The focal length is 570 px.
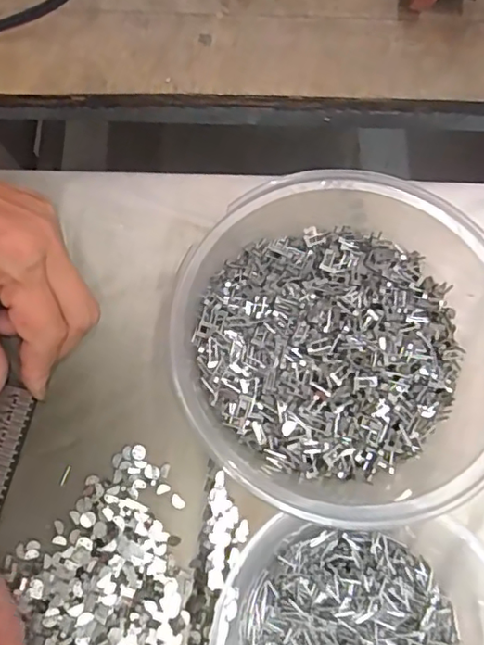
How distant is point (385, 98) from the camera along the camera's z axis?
0.993 ft

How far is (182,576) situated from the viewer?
27.0cm

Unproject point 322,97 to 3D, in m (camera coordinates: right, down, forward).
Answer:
(0.042, -0.123, 0.300)

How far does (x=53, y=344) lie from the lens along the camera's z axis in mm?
253

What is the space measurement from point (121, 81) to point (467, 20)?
199mm

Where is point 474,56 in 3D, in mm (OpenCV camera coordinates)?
(127, -148, 309)

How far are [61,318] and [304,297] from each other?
10.9 centimetres

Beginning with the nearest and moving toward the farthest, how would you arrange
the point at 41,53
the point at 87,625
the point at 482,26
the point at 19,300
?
the point at 19,300 < the point at 87,625 < the point at 41,53 < the point at 482,26

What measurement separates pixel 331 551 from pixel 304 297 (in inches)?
4.58

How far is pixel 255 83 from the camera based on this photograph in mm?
292

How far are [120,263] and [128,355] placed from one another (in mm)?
48

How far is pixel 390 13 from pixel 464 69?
5.2 centimetres

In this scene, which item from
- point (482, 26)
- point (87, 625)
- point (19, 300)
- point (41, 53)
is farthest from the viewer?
point (482, 26)

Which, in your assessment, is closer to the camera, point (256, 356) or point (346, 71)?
point (256, 356)

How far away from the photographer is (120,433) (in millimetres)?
280

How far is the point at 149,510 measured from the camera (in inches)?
10.78

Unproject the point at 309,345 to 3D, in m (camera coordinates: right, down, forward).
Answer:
(0.027, 0.008, 0.244)

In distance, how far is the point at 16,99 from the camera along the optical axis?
288mm

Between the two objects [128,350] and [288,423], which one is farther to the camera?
[128,350]

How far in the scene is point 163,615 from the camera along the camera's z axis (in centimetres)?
26.5

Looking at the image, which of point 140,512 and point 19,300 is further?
point 140,512

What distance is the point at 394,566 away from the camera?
10.70 inches

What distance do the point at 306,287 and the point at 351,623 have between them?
14.4cm
